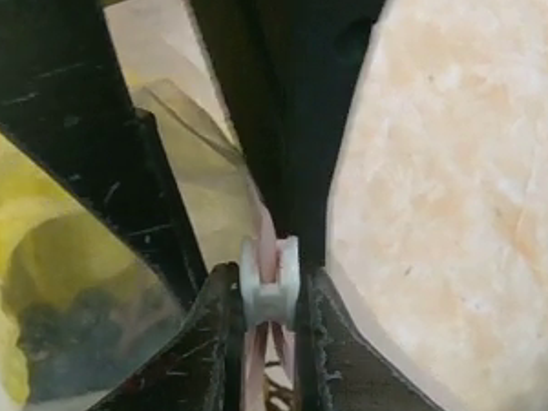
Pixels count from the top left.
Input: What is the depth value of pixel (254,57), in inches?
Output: Seen from the camera, pixel (254,57) lies at a depth of 5.3 in.
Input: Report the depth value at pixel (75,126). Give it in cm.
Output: Along the camera's viewing axis, pixel (75,126) is 11.2 cm out.
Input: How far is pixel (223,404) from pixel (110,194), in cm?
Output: The Euclidean distance from pixel (223,404) to pixel (110,194) measures 5.2 cm.
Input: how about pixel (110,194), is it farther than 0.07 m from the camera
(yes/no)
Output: yes
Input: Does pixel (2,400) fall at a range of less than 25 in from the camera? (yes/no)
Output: yes
